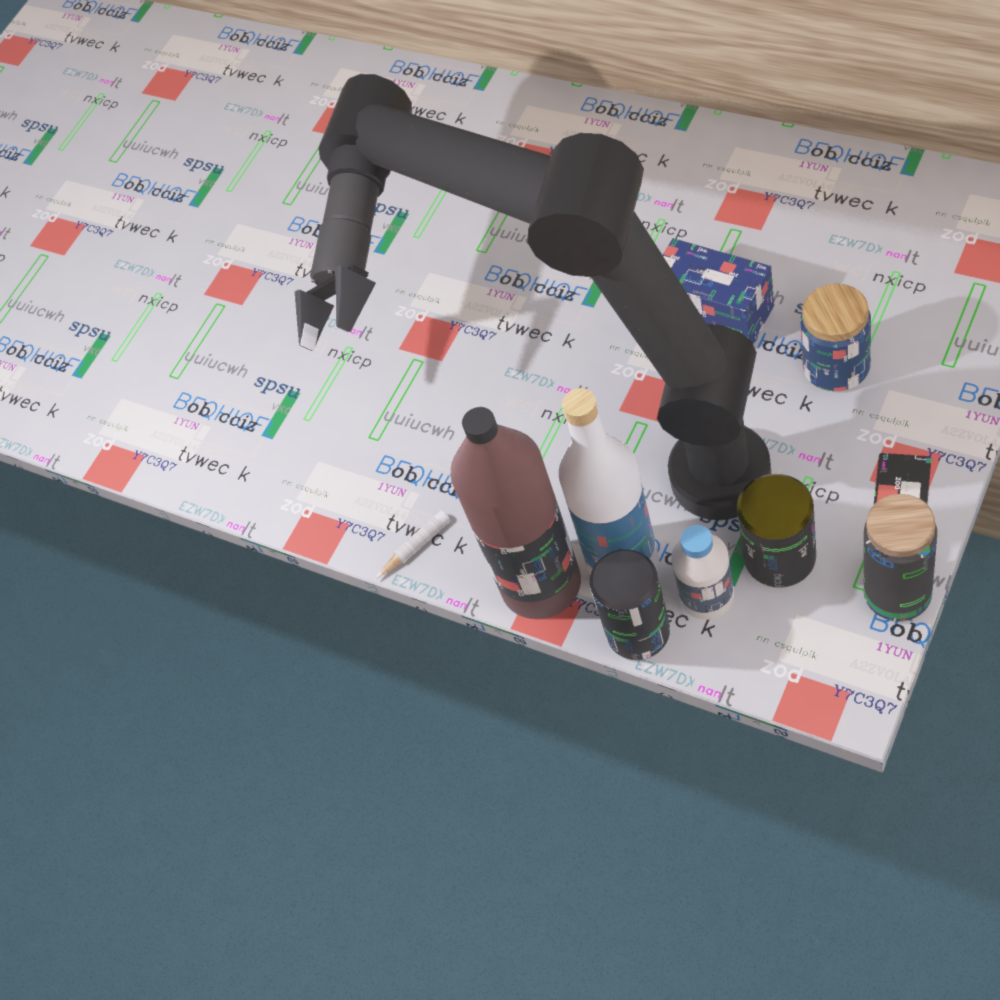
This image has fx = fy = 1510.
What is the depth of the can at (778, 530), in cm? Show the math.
True span ≈ 7.1 cm
Edge pixels: (740, 533), (814, 528)
Span in pixels = √((814 − 740)² + (533 − 528)²) = 74 px
Distance from the camera = focal length × true span ÷ span in pixels = 1510 × 7.1 ÷ 74 = 144.9 cm
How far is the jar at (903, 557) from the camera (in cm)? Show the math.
True span ≈ 6.4 cm
Edge pixels: (864, 557), (935, 557)
Span in pixels = 935 − 864 = 71 px
Distance from the camera = focal length × true span ÷ span in pixels = 1510 × 6.4 ÷ 71 = 136.1 cm
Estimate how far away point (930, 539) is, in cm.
138.2
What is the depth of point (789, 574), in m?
1.517
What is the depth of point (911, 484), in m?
1.574
